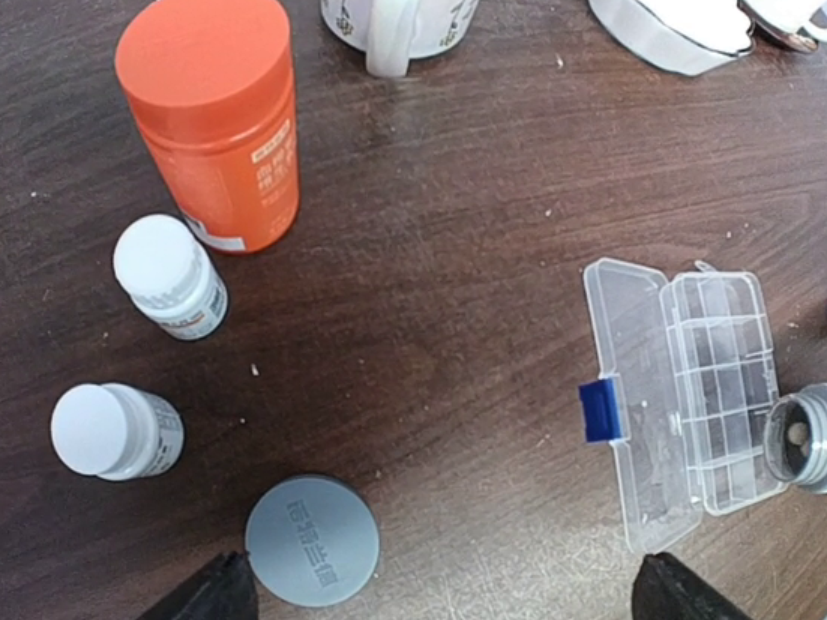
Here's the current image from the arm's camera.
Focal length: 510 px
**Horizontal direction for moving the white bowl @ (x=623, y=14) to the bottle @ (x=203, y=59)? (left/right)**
left

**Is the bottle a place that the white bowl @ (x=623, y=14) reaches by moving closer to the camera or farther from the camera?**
closer

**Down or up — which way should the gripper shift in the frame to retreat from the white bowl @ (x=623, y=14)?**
down

